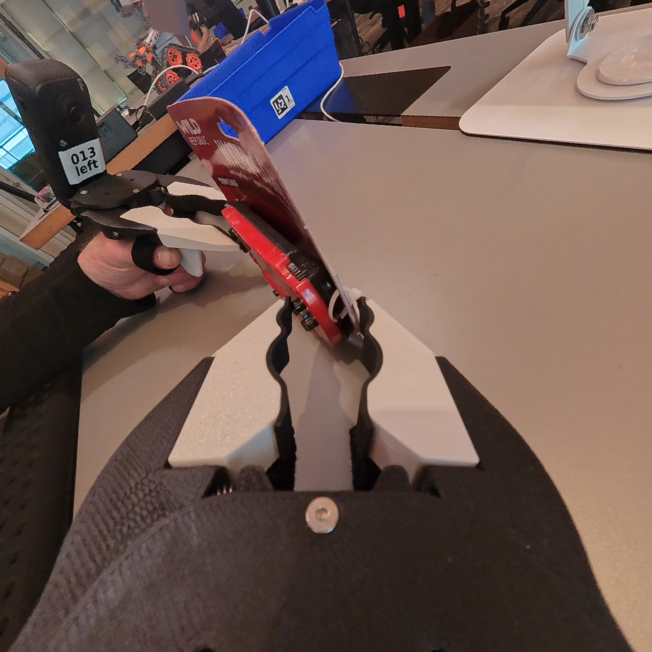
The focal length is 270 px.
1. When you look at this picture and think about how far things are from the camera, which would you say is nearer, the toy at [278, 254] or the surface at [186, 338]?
toy at [278, 254]
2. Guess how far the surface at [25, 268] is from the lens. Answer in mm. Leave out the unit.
3490
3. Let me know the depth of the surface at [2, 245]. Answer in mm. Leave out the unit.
3261
